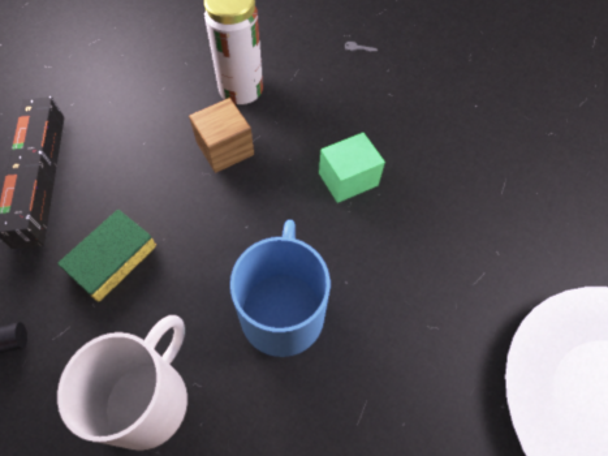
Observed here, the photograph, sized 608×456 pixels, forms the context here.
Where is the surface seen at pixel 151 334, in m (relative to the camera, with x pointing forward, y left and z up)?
(0.407, 0.132, -0.090)

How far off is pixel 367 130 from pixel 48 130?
415 millimetres

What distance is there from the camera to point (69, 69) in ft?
2.22

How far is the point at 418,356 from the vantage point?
50.0 cm

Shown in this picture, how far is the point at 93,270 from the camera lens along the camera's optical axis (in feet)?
1.66

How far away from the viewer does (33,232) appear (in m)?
0.52

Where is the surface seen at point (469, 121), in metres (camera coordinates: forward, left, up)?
(0.645, -0.223, 0.145)

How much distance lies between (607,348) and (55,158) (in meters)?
0.67

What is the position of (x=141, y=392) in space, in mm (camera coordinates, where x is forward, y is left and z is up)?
(472, 162, -162)

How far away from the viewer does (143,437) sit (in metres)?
0.40

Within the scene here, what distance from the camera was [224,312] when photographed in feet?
1.69

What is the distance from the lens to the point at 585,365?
1.631 ft

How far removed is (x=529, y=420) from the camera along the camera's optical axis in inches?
18.14

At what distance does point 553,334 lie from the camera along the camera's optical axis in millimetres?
503
